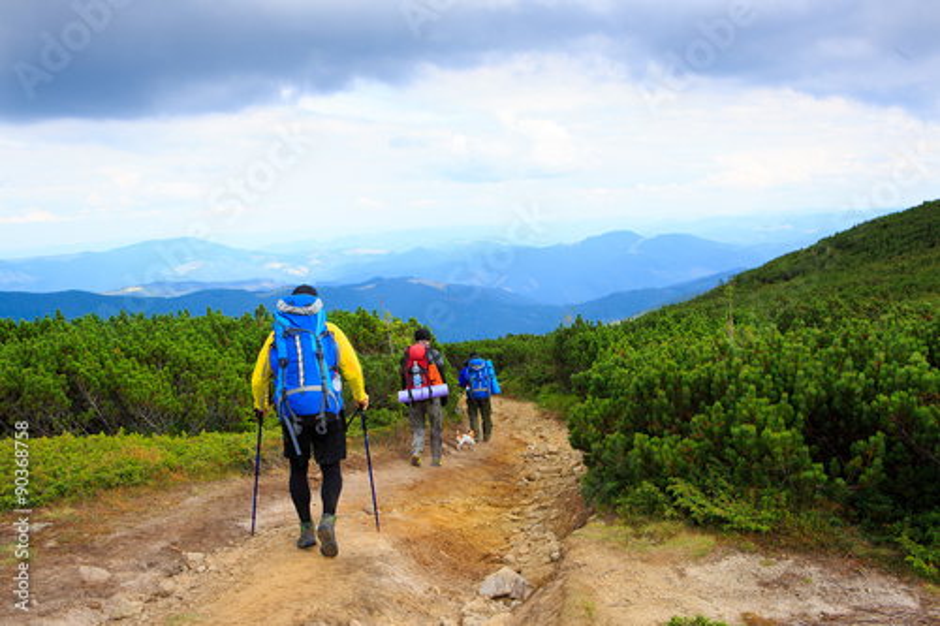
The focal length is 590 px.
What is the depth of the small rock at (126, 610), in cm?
442.6
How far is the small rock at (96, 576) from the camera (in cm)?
471.5
